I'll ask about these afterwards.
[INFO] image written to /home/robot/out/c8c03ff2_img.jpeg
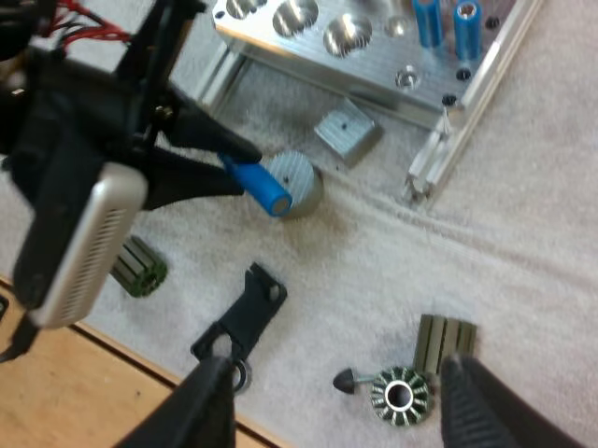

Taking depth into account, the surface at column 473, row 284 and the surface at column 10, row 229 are 459 millimeters apart.
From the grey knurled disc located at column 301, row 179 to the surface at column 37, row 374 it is 307 millimeters.
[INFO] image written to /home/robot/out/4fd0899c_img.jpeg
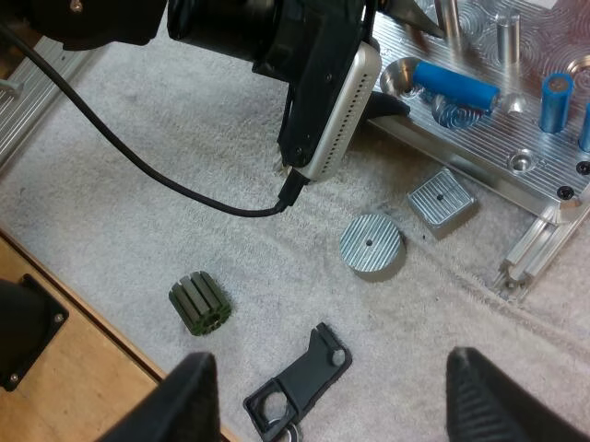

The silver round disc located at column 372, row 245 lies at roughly 447 millimeters from the camera.
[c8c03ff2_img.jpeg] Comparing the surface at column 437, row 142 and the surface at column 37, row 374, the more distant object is the surface at column 37, row 374.
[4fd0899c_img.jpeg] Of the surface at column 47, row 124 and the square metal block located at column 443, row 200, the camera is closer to the square metal block located at column 443, row 200.
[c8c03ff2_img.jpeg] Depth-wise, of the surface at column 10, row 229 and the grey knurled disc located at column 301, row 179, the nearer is the grey knurled disc located at column 301, row 179.
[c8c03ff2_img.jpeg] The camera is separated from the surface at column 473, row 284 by 438 millimeters.
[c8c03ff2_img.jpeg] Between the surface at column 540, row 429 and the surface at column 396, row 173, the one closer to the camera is the surface at column 540, row 429.
